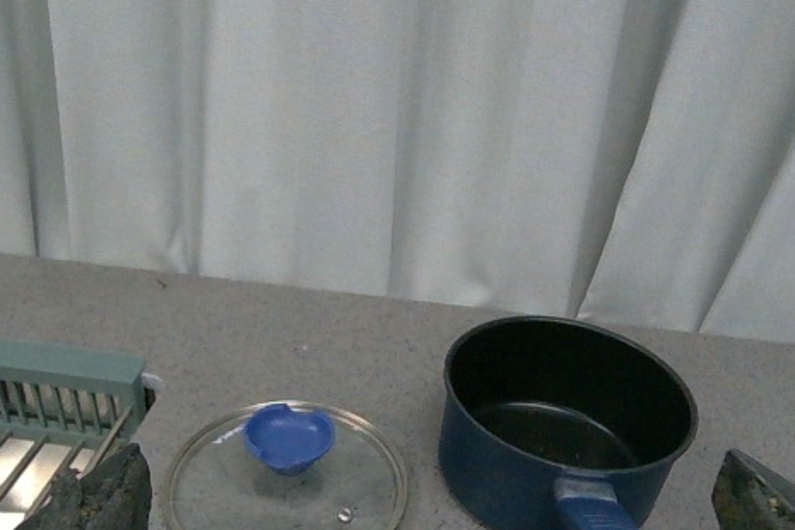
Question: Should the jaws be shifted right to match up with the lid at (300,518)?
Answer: No

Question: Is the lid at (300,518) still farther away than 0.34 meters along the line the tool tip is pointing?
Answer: No

